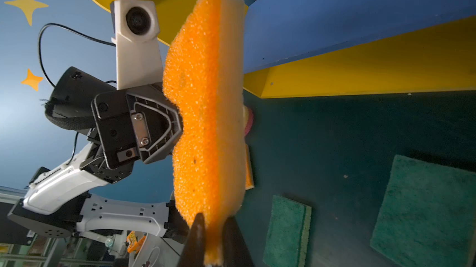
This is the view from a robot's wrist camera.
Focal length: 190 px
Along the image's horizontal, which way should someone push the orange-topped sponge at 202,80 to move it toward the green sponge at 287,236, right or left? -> right
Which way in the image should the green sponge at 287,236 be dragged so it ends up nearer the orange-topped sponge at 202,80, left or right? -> left
